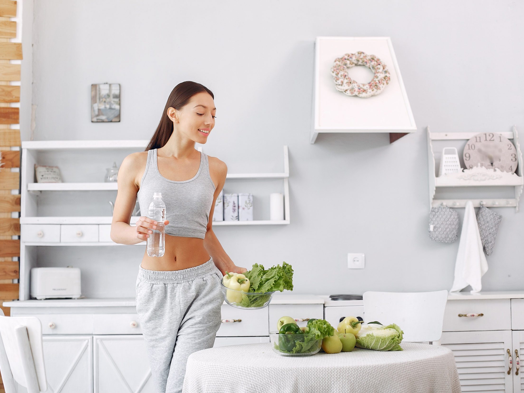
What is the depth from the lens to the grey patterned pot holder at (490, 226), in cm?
324.8
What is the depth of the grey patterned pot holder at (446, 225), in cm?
324.0
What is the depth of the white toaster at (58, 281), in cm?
302.7
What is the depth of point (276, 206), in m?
3.191
